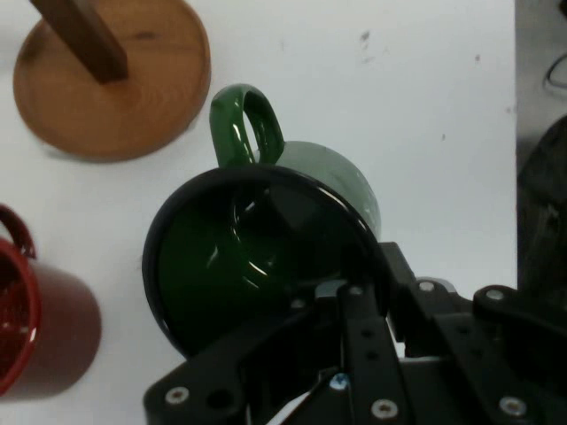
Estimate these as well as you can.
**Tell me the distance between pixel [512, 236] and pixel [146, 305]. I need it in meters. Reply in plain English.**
0.240 meters

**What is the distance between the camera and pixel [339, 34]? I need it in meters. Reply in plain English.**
It's 0.397 meters away.

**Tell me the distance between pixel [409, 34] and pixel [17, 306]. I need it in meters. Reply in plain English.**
Around 0.333 meters, point to point.

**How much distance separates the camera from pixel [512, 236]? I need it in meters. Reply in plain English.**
Around 0.344 meters.

